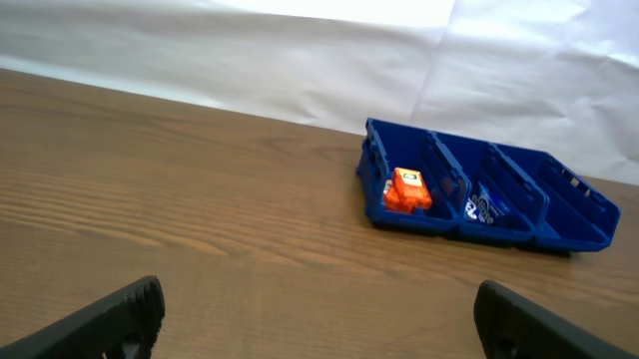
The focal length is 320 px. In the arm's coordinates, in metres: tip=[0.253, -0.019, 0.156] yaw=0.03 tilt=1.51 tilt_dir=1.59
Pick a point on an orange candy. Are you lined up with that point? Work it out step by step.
Orange candy: pixel (409, 188)
Going straight down, the gripper lands: below the picture
Gap right in the picture ≈ 0.130 m
Gap up in the picture ≈ 0.286 m
Picture right, in the arm's axes = (cos(yaw), sin(yaw)) = (cos(0.03), sin(0.03)) = (1.000, 0.030)
Picture up, in the arm's axes = (-sin(yaw), cos(yaw)) = (-0.030, 1.000)
Move = gap right · picture right + gap up · picture up = 0.130 · (1.000, 0.030) + 0.286 · (-0.030, 1.000) = (0.121, 0.290) m
Goal = tip + move = (0.253, -0.019) + (0.121, 0.290) = (0.374, 0.271) m
Length of the move = √(0.121² + 0.290²) = 0.314 m
Lined up (within 0.02 m)? 0.314 ≥ 0.02, so no
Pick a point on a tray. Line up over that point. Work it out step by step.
Tray: pixel (418, 220)
Going straight down, the gripper lands: below the picture
Gap right in the picture ≈ 0.139 m
Gap up in the picture ≈ 0.247 m
Picture right, in the arm's axes = (cos(yaw), sin(yaw)) = (cos(0.03), sin(0.03)) = (1.000, 0.030)
Picture up, in the arm's axes = (-sin(yaw), cos(yaw)) = (-0.030, 1.000)
Move = gap right · picture right + gap up · picture up = 0.139 · (1.000, 0.030) + 0.247 · (-0.030, 1.000) = (0.132, 0.251) m
Goal = tip + move = (0.253, -0.019) + (0.132, 0.251) = (0.385, 0.232) m
Length of the move = √(0.132² + 0.251²) = 0.284 m
Already lined up (within 0.02 m)? 0.284 ≥ 0.02, so no
